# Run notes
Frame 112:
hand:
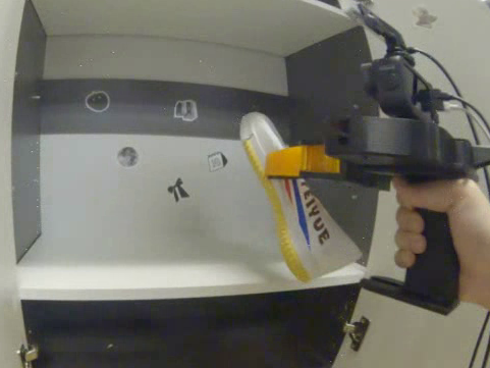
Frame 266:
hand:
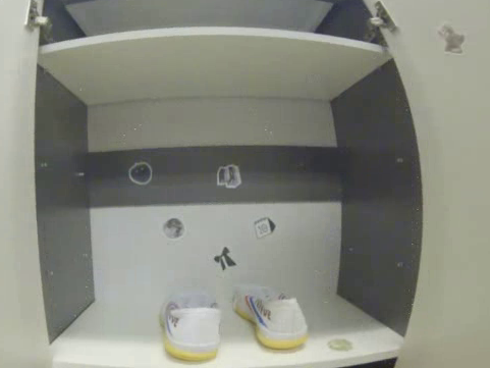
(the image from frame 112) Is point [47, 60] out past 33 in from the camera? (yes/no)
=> no
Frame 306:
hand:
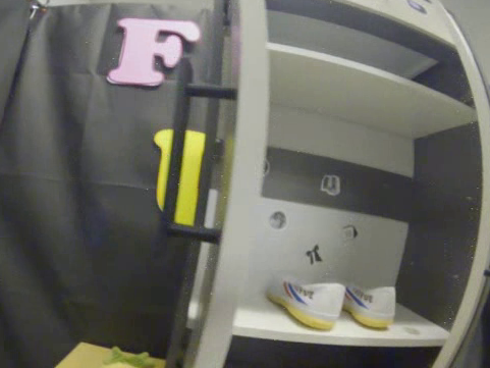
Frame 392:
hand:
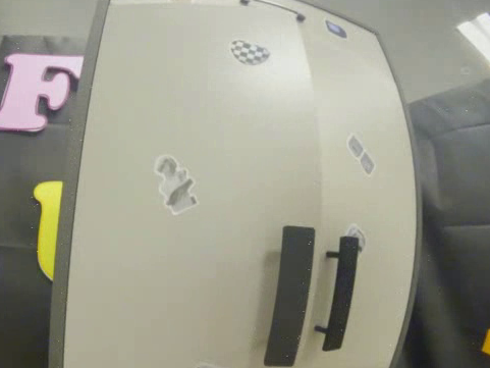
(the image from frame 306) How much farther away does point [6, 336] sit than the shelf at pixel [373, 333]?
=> 11.7 in
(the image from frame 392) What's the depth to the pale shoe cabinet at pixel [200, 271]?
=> 13.5 in
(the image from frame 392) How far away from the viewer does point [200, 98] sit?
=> 15.3 in
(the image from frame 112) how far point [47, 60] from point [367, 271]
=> 27.4 in
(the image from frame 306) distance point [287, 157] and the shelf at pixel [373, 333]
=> 18.3 in
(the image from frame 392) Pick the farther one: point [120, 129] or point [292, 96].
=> point [292, 96]
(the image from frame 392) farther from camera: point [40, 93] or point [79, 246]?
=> point [40, 93]
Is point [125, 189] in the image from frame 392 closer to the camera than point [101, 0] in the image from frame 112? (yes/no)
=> yes
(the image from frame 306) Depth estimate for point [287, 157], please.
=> 30.4 in
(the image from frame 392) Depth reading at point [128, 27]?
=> 15.3 in
